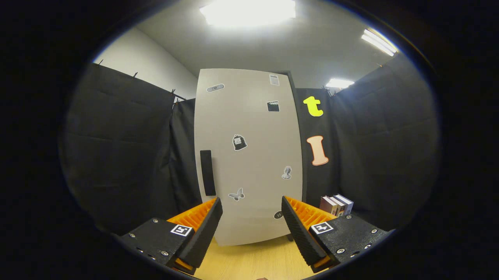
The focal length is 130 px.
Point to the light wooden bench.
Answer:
(253, 261)

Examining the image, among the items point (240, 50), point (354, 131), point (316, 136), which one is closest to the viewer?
point (354, 131)

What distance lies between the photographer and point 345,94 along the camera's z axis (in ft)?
2.849

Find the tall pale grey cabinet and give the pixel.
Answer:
[249,155]

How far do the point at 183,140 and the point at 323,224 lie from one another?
4.199 feet

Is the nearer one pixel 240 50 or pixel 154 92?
pixel 154 92

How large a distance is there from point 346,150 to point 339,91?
746 mm

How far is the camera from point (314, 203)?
3.049 feet

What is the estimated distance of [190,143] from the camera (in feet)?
3.696

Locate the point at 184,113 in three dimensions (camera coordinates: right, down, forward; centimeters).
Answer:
(-75.6, -40.2, 122.4)

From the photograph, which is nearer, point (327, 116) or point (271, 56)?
point (327, 116)

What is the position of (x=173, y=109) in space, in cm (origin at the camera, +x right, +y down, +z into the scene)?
(-90.3, -46.2, 120.4)

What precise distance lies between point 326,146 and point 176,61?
8.215ft

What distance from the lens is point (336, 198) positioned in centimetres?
48.0

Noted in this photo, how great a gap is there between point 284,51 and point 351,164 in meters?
2.003

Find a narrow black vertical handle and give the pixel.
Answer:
[207,173]

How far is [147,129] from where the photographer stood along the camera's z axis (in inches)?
33.16

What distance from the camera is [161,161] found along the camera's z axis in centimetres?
93.4

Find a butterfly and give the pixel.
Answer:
[236,194]

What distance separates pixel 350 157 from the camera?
33.35 inches

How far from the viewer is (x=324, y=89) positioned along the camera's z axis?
114.1 cm
